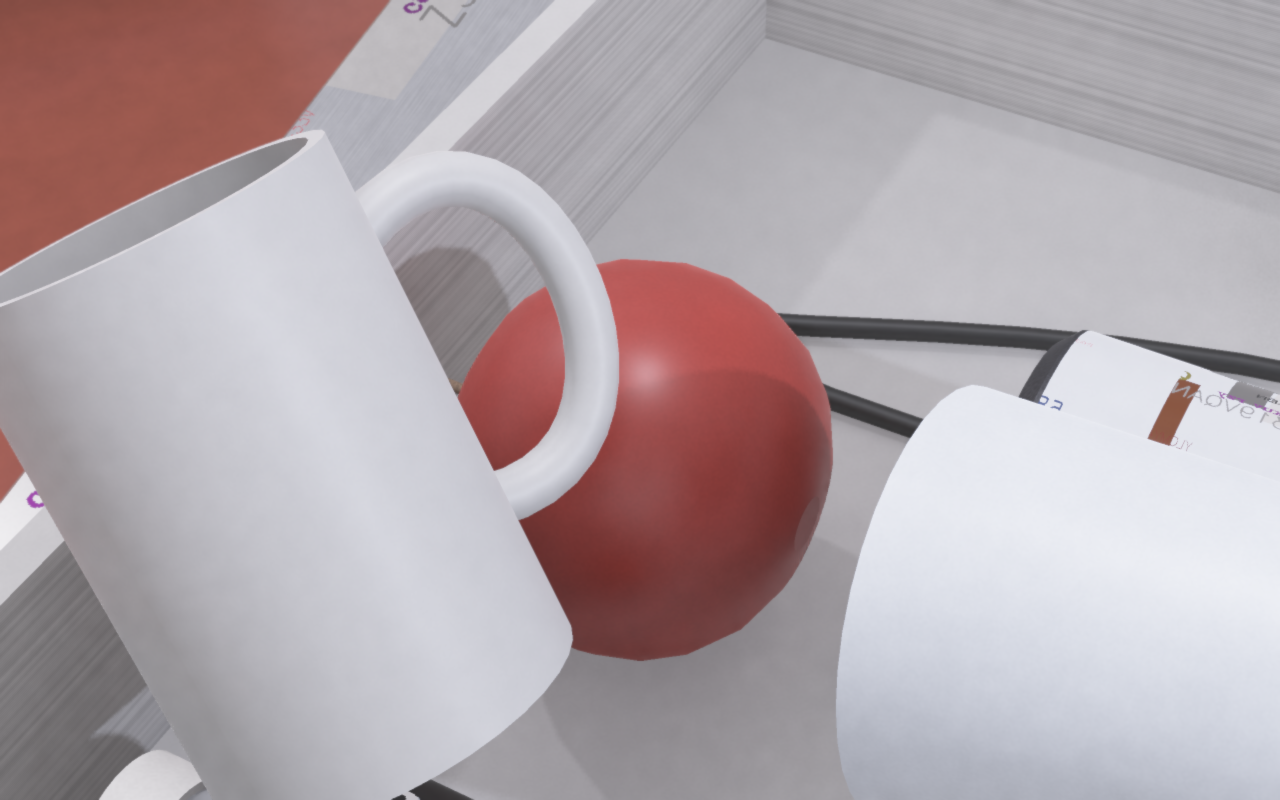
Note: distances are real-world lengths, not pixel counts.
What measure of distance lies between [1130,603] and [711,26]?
11.75 inches

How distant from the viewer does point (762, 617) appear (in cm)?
45.8

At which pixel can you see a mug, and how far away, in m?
(300, 465), 0.319 m

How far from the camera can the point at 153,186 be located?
1.980 metres

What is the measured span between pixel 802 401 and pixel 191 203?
0.126 m

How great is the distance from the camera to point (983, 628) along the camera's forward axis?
32.2 cm

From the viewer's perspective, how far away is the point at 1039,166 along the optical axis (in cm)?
57.1

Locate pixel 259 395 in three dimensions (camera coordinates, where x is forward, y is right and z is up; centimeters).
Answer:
(31.6, -5.8, 0.1)

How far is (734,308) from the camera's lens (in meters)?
0.414

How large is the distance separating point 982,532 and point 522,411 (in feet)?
0.358

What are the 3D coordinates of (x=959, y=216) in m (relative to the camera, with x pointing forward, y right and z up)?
(0.556, 0.086, 0.050)

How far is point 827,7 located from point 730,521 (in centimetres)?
24.4

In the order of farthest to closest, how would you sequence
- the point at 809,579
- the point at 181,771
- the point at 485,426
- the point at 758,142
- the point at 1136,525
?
the point at 758,142, the point at 809,579, the point at 485,426, the point at 181,771, the point at 1136,525

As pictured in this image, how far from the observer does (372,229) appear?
34.5cm

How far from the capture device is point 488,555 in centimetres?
34.2

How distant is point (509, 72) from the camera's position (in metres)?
0.483

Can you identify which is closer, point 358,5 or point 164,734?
point 164,734

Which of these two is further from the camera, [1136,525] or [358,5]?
[358,5]
